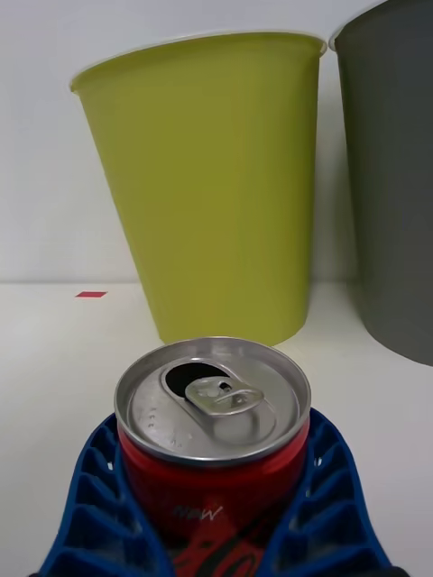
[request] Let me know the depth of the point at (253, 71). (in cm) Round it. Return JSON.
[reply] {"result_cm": 22}
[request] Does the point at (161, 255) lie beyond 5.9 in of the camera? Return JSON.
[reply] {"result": true}
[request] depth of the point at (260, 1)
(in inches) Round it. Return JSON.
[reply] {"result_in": 13}
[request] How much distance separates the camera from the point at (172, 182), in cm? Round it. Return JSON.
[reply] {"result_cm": 25}
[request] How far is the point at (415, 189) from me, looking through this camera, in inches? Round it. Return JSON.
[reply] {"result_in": 8}
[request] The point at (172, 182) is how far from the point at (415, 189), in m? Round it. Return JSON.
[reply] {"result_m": 0.16}
